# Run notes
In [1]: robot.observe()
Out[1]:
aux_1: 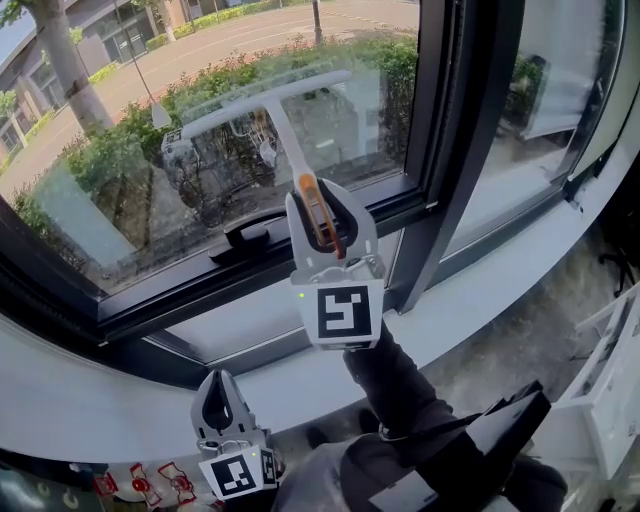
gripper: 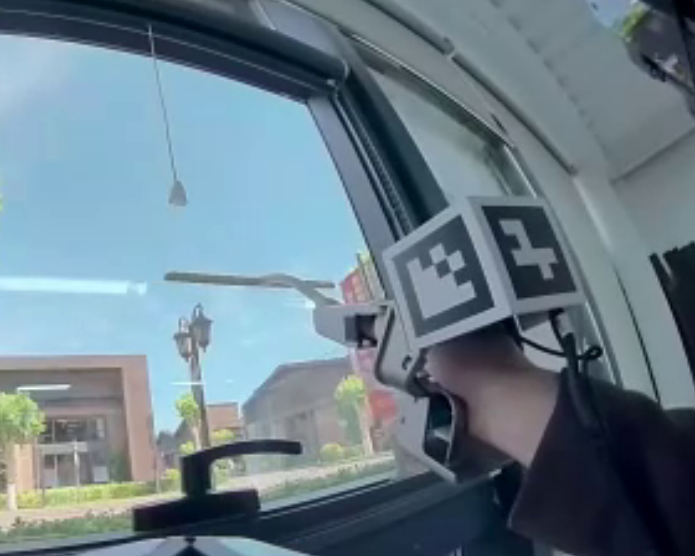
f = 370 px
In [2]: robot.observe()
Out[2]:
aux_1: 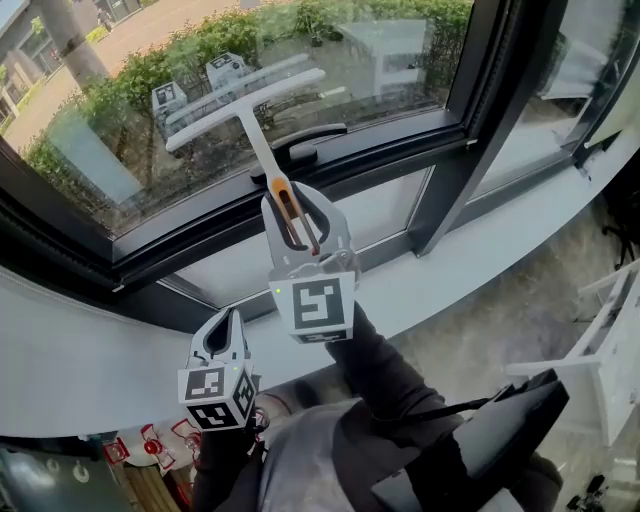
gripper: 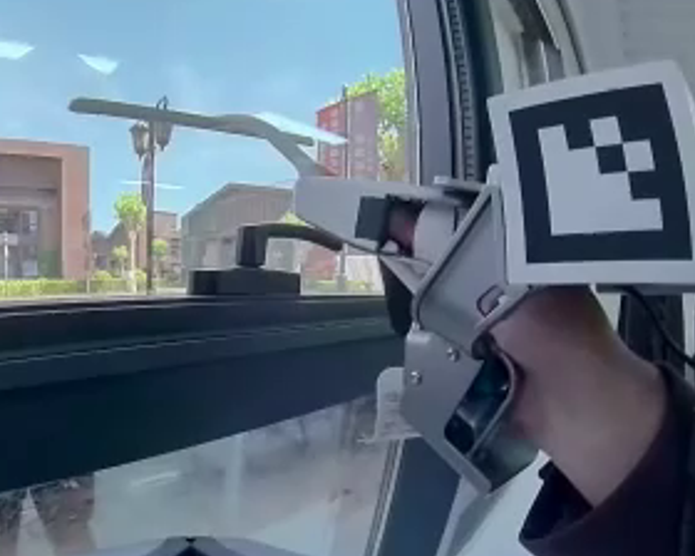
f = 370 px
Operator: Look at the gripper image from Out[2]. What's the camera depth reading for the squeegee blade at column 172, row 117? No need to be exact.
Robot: around 29 cm
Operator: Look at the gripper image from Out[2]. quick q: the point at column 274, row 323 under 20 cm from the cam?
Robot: no
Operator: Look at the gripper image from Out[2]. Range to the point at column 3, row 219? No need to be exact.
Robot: around 18 cm
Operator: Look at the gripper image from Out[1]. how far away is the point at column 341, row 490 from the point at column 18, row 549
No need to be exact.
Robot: around 30 cm
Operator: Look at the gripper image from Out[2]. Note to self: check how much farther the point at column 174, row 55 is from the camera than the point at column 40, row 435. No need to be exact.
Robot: around 15 cm
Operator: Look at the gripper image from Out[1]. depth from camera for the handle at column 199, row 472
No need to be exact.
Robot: around 28 cm
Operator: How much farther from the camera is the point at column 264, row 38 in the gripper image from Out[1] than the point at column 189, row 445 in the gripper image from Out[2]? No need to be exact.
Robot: 44 cm
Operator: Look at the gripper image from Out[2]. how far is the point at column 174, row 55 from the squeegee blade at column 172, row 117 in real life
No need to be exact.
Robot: around 6 cm
